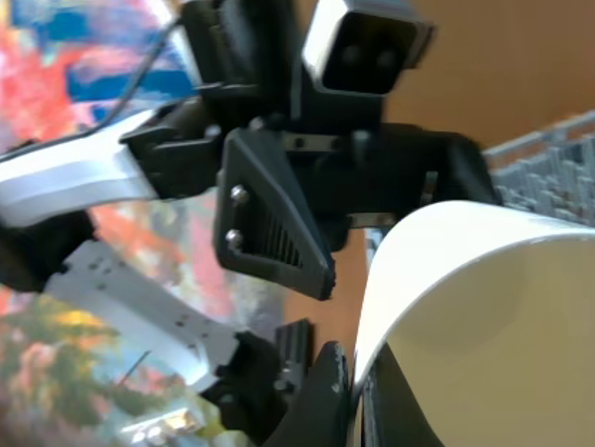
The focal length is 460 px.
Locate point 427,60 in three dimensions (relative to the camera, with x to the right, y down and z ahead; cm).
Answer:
(25.5, -31.9, 87.6)

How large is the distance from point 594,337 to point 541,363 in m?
0.017

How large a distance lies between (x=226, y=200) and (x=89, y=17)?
2.930 feet

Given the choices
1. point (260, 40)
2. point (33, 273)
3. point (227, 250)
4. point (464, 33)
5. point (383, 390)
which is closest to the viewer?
point (383, 390)

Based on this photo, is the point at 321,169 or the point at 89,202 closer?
the point at 321,169

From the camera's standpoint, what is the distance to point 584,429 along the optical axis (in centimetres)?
12.1

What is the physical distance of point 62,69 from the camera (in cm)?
97.7

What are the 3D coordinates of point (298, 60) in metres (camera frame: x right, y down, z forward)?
(0.001, -0.097, 0.274)

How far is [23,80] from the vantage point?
99.6cm

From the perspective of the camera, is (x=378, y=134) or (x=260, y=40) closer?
(x=378, y=134)

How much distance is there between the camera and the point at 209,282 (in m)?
1.241

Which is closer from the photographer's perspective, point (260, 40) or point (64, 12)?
point (260, 40)

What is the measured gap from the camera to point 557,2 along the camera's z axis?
798mm

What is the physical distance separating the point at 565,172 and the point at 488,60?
279 mm

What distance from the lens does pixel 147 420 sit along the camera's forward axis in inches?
58.86

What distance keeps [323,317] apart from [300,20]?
0.564 meters

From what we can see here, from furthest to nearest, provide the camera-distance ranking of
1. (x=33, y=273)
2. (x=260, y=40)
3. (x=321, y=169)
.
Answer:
(x=33, y=273) → (x=260, y=40) → (x=321, y=169)

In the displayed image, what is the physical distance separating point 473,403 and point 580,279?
4.8 centimetres

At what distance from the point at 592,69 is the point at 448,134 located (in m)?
0.831

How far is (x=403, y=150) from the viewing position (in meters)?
0.239

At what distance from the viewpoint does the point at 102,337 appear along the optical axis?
4.380ft

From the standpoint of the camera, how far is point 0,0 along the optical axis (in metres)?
0.929

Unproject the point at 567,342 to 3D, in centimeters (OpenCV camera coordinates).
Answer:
(7.9, 3.5, 12.8)
